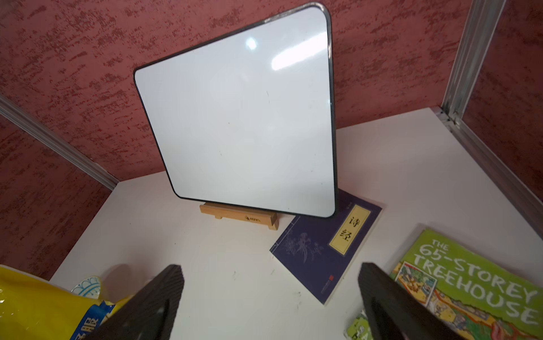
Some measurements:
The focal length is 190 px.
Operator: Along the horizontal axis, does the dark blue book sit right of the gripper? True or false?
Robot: true
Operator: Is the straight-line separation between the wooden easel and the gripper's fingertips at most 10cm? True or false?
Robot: false
